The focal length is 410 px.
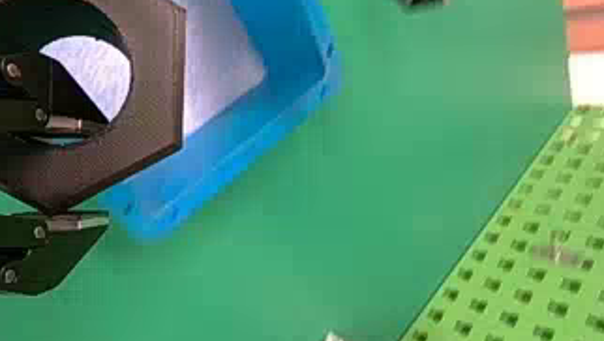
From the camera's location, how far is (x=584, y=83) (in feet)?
3.989

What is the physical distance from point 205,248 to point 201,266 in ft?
0.070

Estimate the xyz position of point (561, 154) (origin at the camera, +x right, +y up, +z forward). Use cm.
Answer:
(54.7, 3.3, 89.2)

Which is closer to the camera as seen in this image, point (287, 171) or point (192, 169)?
point (192, 169)

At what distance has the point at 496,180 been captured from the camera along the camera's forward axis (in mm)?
817

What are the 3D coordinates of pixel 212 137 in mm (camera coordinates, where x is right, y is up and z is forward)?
(-80, 29, 359)

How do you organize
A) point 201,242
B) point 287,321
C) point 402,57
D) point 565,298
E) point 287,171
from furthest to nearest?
point 565,298 > point 402,57 > point 287,321 > point 287,171 > point 201,242

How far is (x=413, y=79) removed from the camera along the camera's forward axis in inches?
24.18

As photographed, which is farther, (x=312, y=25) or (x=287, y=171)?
(x=287, y=171)

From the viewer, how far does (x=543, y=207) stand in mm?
806

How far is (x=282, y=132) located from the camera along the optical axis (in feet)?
1.146

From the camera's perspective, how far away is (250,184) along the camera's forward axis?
45.9 centimetres

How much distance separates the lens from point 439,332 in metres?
0.679

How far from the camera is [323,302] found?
563 mm

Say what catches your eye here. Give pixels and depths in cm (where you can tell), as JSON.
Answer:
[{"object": "bin", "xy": [248, 143], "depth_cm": 32.9}, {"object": "nut", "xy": [154, 66]}]

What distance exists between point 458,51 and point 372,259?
1.196 ft

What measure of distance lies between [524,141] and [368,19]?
515 millimetres

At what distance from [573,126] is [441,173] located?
46.3 centimetres
